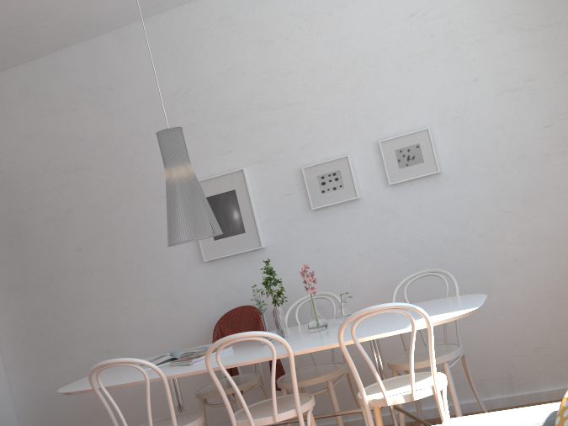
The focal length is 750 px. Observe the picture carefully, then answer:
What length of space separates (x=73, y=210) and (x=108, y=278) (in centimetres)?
54

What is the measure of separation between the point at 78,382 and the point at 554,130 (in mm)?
2995

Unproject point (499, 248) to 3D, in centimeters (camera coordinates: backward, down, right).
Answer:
(-431, 21, 126)

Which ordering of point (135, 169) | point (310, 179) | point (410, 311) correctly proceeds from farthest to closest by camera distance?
point (135, 169), point (310, 179), point (410, 311)

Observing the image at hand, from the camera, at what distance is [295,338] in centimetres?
369

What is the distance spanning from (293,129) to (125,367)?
1763 millimetres

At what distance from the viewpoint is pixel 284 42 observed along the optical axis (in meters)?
4.71

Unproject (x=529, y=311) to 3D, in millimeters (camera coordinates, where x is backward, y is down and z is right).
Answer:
(-4270, 574, 1428)

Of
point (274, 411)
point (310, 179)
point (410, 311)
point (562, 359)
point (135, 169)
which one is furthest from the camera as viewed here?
point (135, 169)

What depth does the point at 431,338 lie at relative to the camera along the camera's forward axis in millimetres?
3052

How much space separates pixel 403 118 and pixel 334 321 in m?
1.31

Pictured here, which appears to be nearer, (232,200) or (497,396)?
(497,396)

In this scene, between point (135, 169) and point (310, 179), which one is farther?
point (135, 169)

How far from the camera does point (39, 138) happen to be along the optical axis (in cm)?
535

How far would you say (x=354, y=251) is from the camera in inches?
181

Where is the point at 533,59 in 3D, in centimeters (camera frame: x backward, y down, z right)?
(-421, -87, 141)

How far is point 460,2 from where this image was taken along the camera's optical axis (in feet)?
14.2

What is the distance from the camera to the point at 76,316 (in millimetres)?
5321

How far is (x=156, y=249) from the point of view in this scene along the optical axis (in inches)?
200

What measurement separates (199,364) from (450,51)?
230 cm

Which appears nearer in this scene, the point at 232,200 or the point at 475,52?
the point at 475,52

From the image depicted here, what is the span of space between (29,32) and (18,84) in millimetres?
699

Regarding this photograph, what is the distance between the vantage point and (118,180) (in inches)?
203
